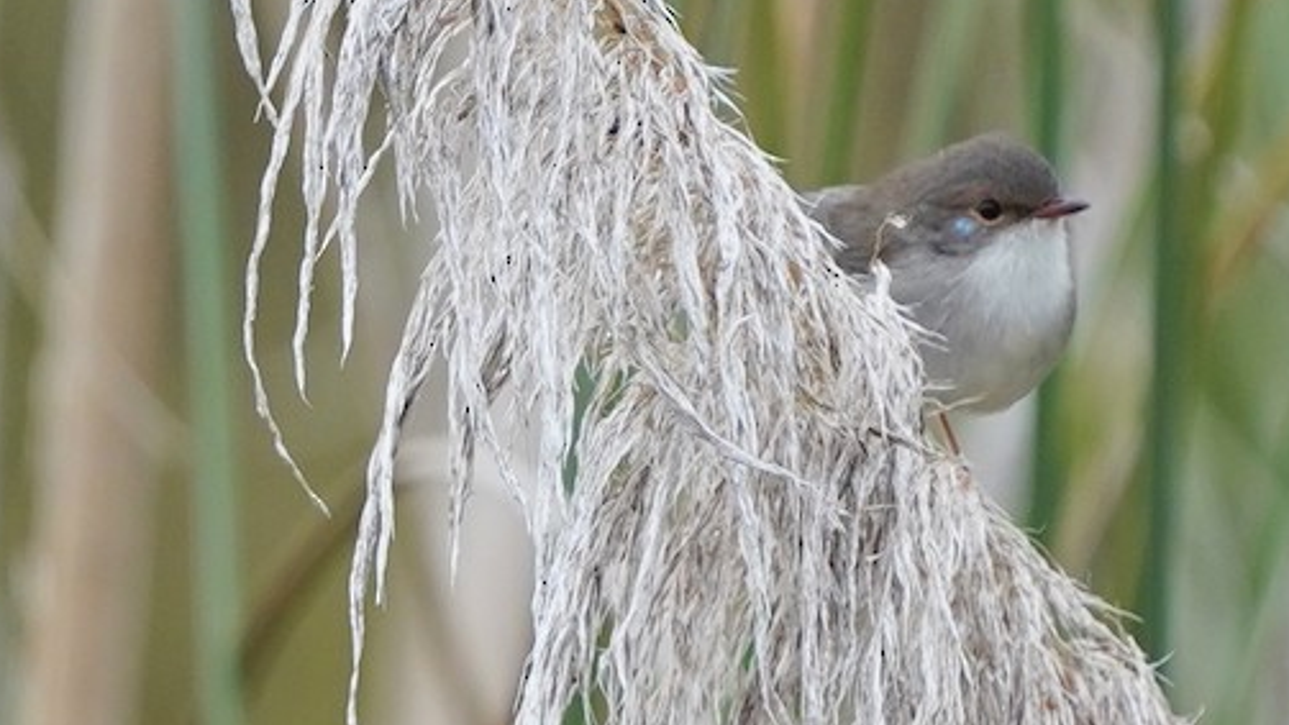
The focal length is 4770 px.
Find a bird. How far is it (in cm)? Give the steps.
Location: (964, 265)
Edges: (911, 162), (1034, 388)
Apparent size = √((1034 − 911)² + (388 − 162)²) = 257 px
True size ≈ 5.1 cm
Distance = focal length × true size / apparent size = 4770 × 5.1 / 257 = 94.7 cm
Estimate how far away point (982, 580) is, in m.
0.625
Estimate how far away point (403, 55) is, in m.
0.618
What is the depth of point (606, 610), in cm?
62.2
